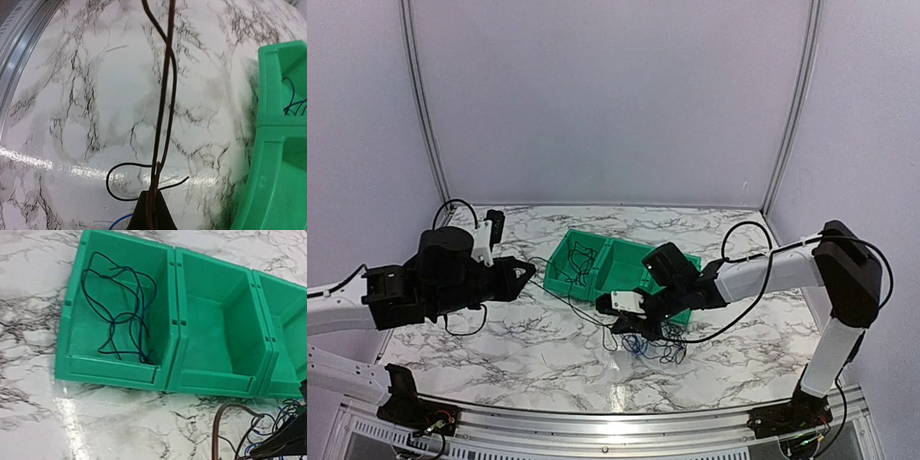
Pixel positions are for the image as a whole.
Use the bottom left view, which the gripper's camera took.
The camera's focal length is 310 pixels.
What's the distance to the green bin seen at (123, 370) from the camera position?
Approx. 31.8 centimetres
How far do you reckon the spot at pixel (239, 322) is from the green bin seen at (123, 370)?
Approx. 18.6 centimetres
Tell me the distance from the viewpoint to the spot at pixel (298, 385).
Approx. 38.1 centimetres
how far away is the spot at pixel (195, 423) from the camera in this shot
Approx. 35.8 centimetres
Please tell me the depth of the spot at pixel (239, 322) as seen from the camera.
Approx. 41.1 centimetres
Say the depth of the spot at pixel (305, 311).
Approx. 44.1 centimetres
